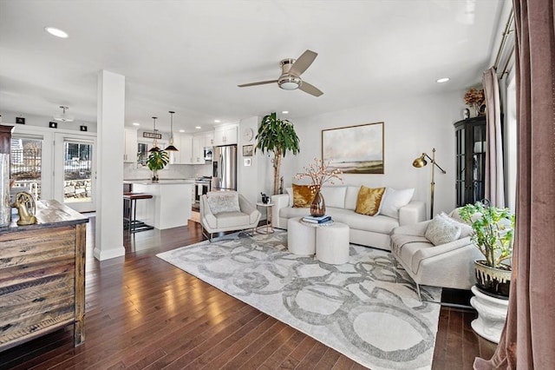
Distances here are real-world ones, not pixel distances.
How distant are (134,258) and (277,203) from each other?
2540 millimetres

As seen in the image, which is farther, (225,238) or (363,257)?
(225,238)

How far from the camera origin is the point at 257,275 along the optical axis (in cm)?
277

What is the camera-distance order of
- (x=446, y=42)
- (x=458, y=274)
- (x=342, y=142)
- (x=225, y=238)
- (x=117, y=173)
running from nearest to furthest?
(x=458, y=274)
(x=446, y=42)
(x=117, y=173)
(x=225, y=238)
(x=342, y=142)

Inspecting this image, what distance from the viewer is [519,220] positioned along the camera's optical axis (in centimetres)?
85

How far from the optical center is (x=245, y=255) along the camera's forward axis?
3.40 metres

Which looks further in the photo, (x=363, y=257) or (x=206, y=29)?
(x=363, y=257)

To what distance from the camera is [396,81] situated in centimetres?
356

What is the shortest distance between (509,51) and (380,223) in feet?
7.89

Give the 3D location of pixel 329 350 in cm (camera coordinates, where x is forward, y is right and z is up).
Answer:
(164, 35, -110)

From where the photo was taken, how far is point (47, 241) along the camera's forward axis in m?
1.56

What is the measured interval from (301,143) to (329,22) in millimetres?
3864

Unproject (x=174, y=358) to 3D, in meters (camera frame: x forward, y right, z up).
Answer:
(1.56, -0.65, -1.10)

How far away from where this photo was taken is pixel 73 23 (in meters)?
2.22

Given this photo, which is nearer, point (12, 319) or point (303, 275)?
point (12, 319)

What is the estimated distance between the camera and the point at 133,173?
24.9 ft

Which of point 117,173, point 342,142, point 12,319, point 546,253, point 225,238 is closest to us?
point 546,253

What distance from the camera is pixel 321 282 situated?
2.61 metres

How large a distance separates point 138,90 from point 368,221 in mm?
4238

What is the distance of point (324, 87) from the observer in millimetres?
3834

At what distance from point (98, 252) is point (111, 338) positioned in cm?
196

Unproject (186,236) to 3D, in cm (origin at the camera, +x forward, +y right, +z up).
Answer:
(442, -164, -92)

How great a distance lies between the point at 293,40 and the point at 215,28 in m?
0.75
